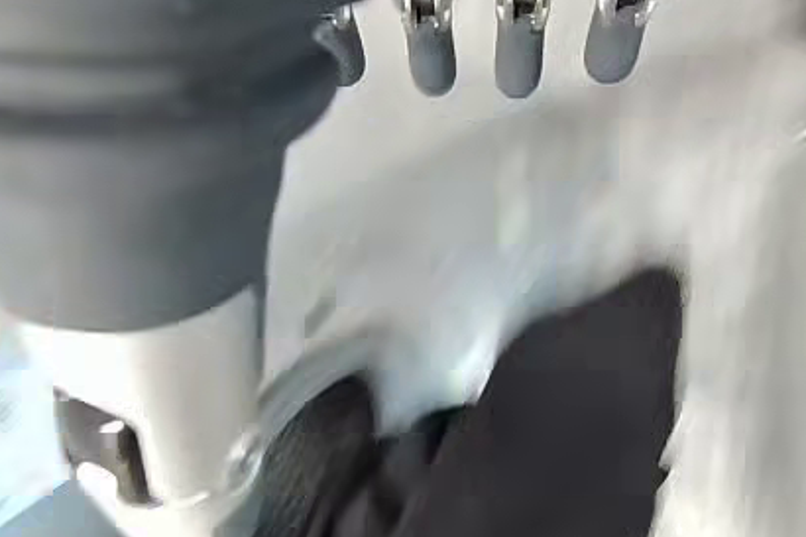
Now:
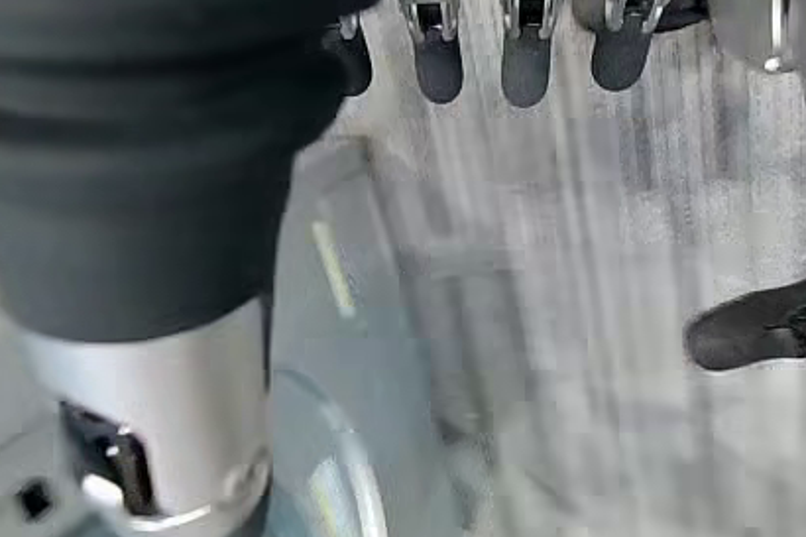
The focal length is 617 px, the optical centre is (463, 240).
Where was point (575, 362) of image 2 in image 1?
[724, 310]
